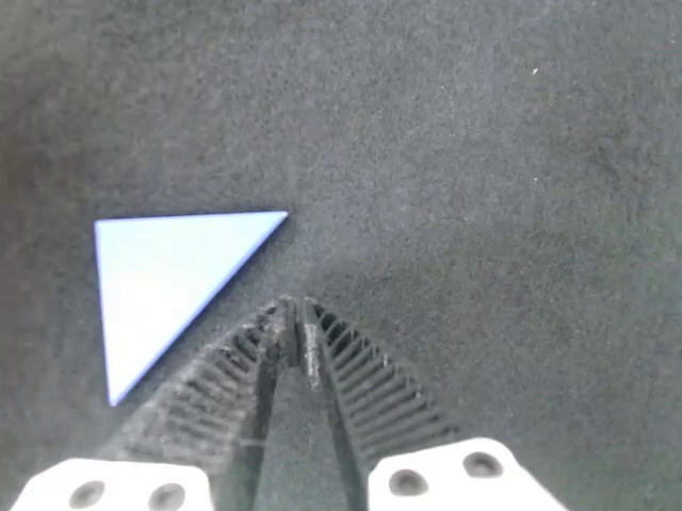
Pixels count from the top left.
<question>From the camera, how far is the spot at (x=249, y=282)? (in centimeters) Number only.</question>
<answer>13.8</answer>
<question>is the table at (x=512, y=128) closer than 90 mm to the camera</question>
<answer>No.</answer>
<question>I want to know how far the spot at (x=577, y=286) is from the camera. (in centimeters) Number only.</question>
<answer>15.3</answer>
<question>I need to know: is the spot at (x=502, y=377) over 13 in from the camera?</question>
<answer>No.</answer>
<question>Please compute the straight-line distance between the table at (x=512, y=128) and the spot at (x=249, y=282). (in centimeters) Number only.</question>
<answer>9.1</answer>
